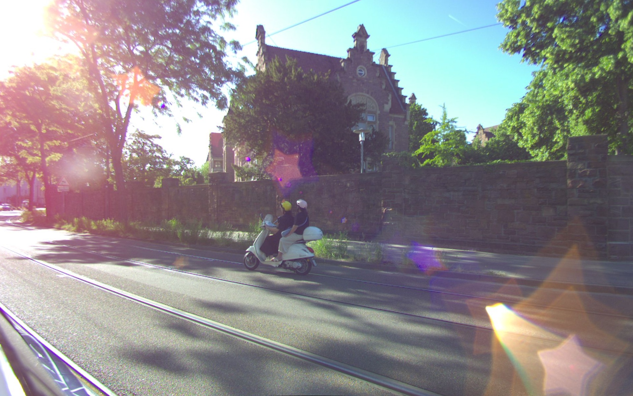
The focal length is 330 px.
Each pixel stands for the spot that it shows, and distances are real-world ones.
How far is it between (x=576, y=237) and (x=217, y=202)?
13784 mm

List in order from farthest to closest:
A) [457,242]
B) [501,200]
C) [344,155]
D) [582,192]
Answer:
[344,155]
[457,242]
[501,200]
[582,192]

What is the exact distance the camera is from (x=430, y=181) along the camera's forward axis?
384 inches

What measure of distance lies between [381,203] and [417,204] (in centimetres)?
119

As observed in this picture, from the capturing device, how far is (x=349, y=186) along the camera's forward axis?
11491 millimetres

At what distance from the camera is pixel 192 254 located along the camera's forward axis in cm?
1012

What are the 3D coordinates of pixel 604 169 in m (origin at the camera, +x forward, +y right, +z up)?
(7.29, 6.49, 0.59)

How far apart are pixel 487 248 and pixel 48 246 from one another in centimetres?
1487

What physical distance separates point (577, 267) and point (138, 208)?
2240 centimetres

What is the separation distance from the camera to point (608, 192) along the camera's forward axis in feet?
23.8

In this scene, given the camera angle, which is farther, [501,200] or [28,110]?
[28,110]

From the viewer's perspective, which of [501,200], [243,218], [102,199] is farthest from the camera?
[102,199]

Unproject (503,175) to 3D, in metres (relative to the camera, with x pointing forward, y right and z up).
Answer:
(8.58, 5.01, 0.55)

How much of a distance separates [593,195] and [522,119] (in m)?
10.9

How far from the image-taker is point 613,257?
7.21 m

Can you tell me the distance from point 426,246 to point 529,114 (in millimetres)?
9481

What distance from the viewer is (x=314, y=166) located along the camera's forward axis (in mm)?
18830

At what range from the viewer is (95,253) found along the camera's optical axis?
10535 millimetres

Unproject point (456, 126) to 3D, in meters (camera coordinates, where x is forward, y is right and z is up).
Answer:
(45.56, 20.08, 9.48)

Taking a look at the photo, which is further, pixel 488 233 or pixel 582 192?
pixel 488 233

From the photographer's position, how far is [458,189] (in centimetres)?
928

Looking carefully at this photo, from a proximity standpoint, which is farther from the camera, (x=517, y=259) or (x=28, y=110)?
(x=28, y=110)

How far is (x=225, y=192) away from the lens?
15.9 meters
